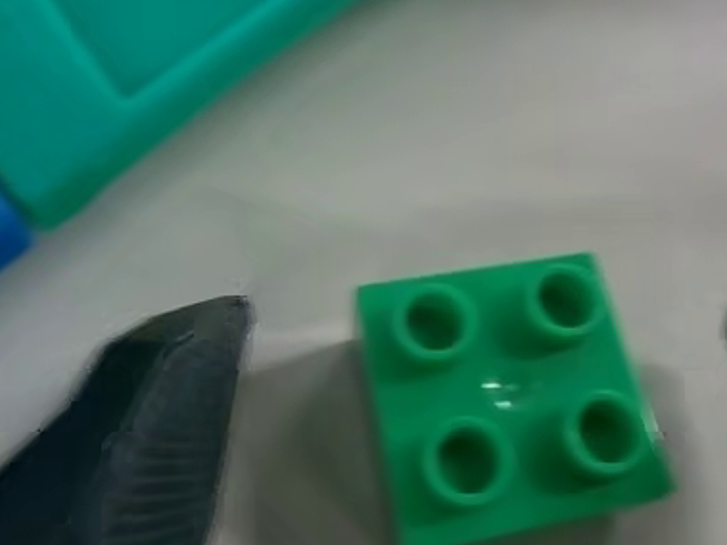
Query: gripper aperture needed for the block located at 513,413? Tell me briefly.
Result: roughly 0.032 m
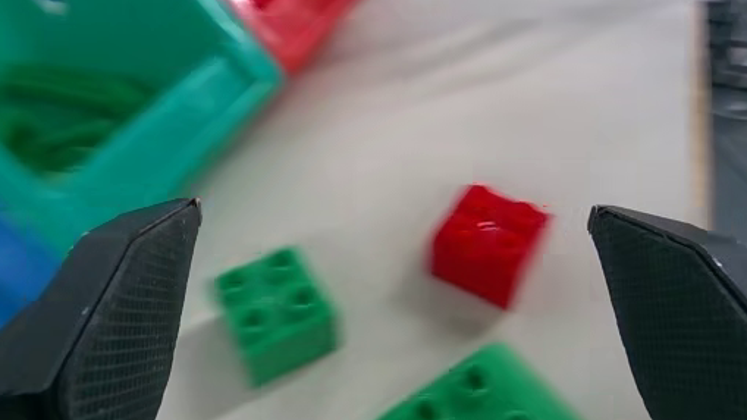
Query: gripper aperture needed for the red block located at 487,238? Tell me briefly.
Result: roughly 0.029 m
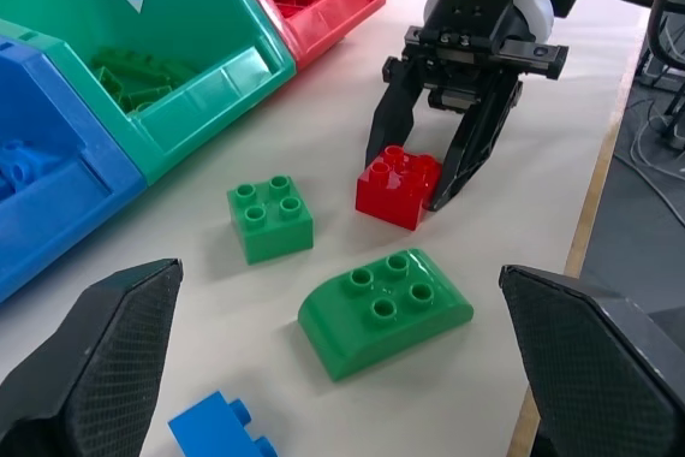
Query: gripper aperture needed for the studded green block located at 272,217? Tell me briefly.
Result: roughly 0.032 m
